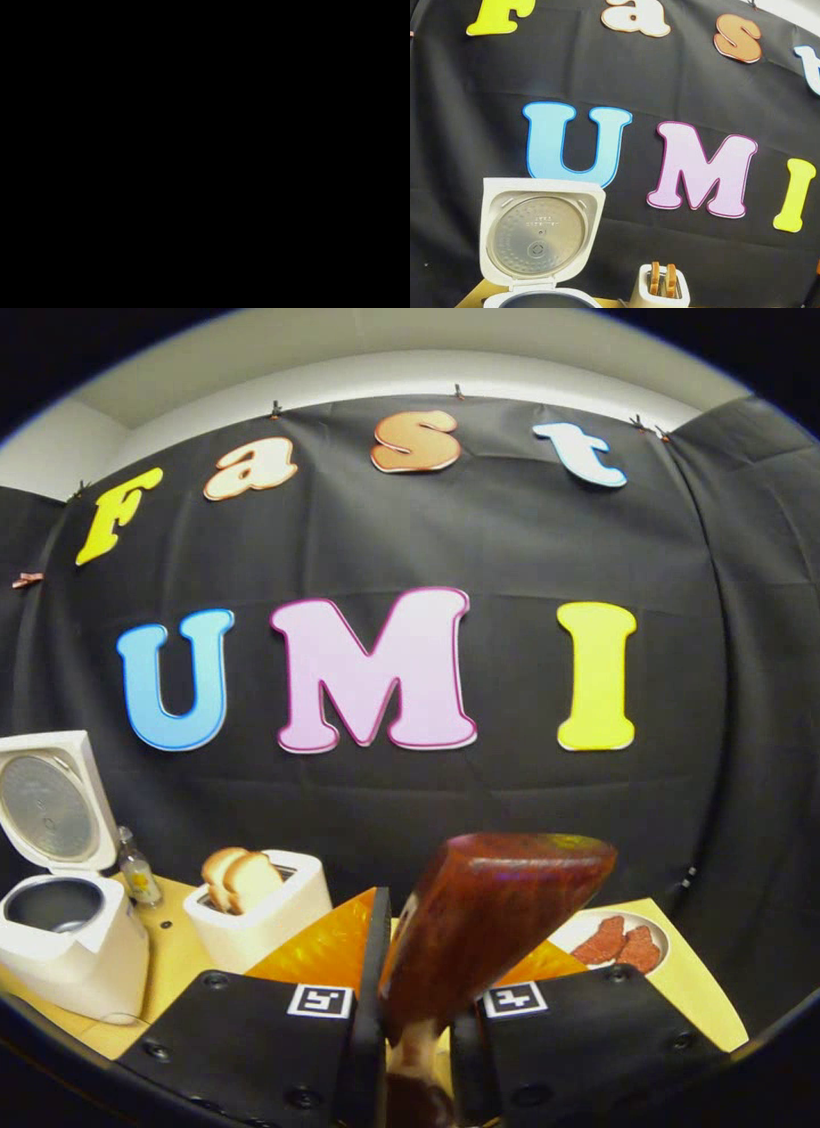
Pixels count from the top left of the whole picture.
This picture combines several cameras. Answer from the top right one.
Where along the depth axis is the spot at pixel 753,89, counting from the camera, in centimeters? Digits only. 91.8
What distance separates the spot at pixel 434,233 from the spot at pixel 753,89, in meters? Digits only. 1.252
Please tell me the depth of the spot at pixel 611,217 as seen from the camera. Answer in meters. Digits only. 0.857
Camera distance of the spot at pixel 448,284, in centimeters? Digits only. 77.6
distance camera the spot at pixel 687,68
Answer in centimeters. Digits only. 90.7
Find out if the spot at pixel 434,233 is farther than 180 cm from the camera no
